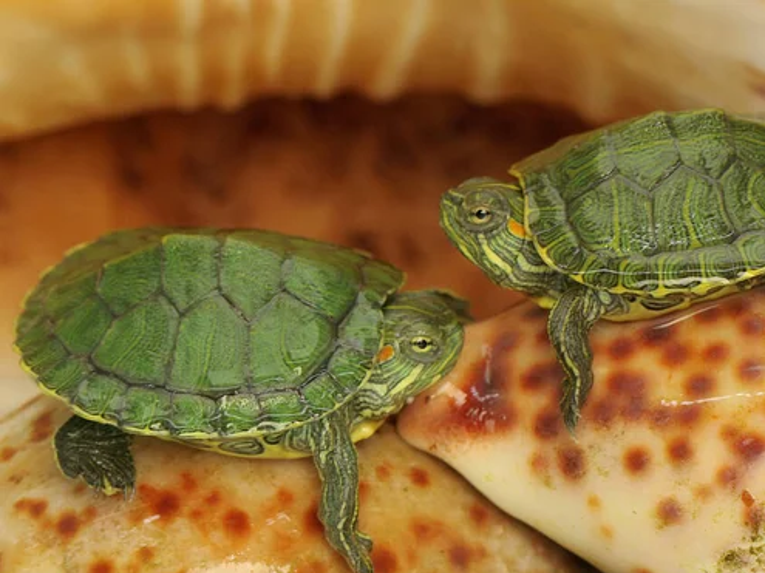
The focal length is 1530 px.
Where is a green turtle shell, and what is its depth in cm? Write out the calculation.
Location: (206, 331)
Opposite edges: (17, 337), (382, 322)
Size in pixels = sqrt((382 - 17)**2 + (337 - 322)**2) = 365 px
Physical size ~ 3.9 cm
Depth = focal length * physical size / size in pixels = 1530 * 3.9 / 365 = 16.3 cm
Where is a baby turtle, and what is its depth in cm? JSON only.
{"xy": [659, 221], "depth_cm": 15.8}
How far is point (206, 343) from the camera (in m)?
0.16
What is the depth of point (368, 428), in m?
0.17
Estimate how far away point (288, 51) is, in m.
0.19
